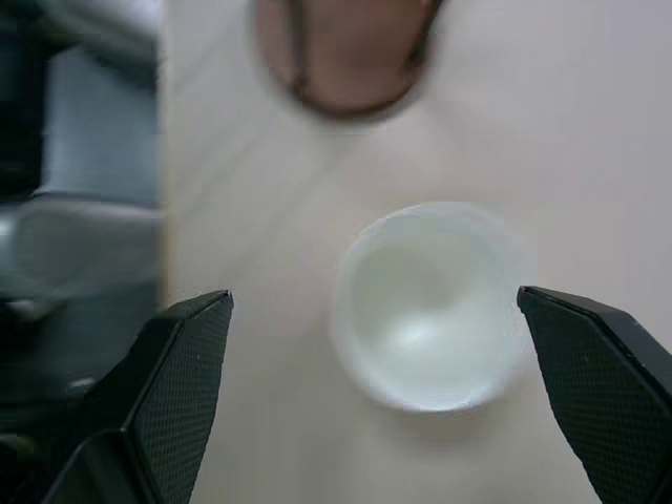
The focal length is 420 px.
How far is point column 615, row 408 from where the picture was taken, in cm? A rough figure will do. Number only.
7
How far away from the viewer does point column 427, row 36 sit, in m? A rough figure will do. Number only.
0.25
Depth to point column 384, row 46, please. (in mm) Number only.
247
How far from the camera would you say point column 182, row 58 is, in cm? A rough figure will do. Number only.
24
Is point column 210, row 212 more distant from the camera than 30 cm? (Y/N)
N.
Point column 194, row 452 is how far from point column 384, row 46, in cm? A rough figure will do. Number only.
24
